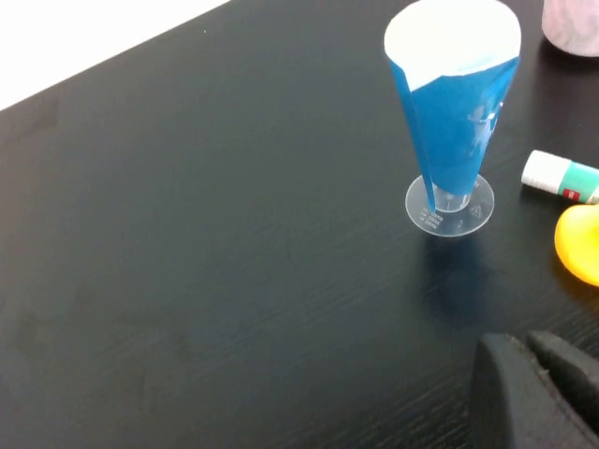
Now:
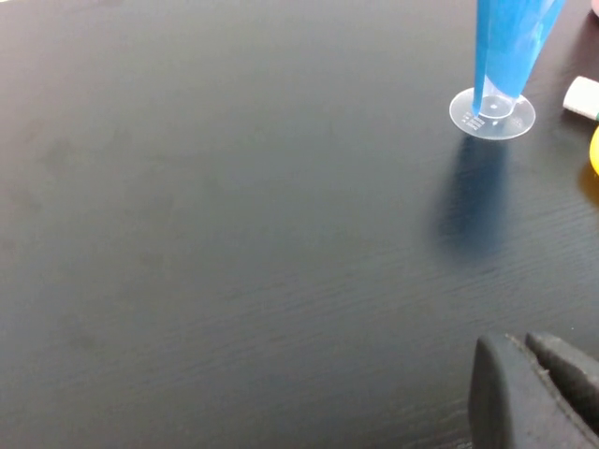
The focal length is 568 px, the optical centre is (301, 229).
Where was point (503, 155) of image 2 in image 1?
[468, 253]
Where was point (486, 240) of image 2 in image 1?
[463, 371]
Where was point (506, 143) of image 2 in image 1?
[469, 237]
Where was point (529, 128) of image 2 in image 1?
[489, 216]
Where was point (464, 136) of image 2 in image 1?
[426, 237]
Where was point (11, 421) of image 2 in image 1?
out of view
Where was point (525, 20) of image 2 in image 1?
[459, 147]
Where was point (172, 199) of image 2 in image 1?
[145, 371]
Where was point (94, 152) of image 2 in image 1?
[61, 324]
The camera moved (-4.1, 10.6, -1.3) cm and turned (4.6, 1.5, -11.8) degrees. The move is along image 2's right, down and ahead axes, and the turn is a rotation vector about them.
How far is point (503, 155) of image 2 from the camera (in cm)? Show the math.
In image 1: (468, 253)
Lens distortion: small
Corrected for the turn = (468, 253) rotated by (-4.6, -1.5, 11.8) degrees = (440, 331)
Disparity in y = 331 - 155 = 176 px
Pixels from centre = 331 - 229 = 102 px
Depth = (focal length * move down - pixels from centre * move ahead) / disparity = (568 * 10.6 - 102 * (-1.3)) / 176 = (6020.8 - (-132.6)) / 176 = 6153.4 / 176 = 35.0 cm
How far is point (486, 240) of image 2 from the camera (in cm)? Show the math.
In image 1: (463, 371)
Lens distortion: small
Corrected for the turn = (463, 371) rotated by (-4.6, -1.5, 11.8) degrees = (413, 449)
Disparity in y = 449 - 240 = 209 px
Pixels from centre = 449 - 229 = 220 px
Depth = (focal length * move down - pixels from centre * move ahead) / disparity = (568 * 10.6 - 220 * (-1.3)) / 209 = (6020.8 - (-286)) / 209 = 6306.8 / 209 = 30.2 cm
